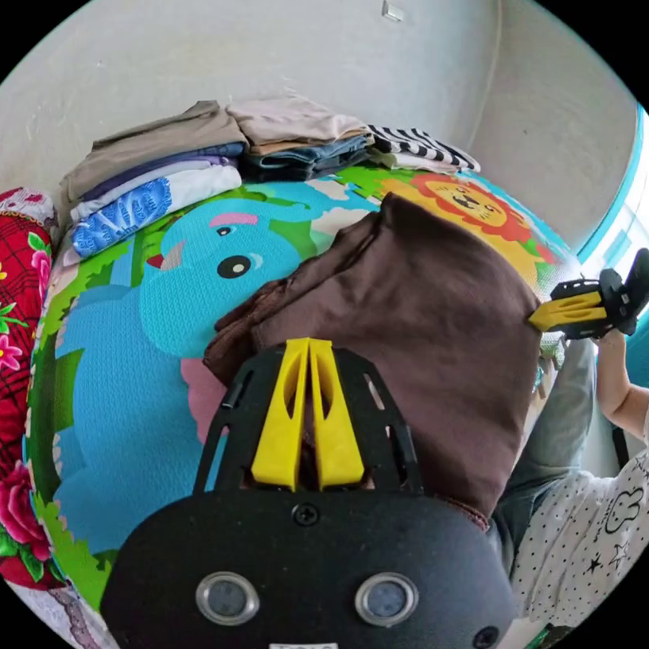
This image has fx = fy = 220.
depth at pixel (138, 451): 6.9 in
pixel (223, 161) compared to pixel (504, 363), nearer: pixel (504, 363)
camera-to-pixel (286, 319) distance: 9.3 in
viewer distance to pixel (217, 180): 18.7 in
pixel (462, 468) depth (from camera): 6.5 in
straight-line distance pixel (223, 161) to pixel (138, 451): 26.9 in
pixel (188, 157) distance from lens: 16.2 in
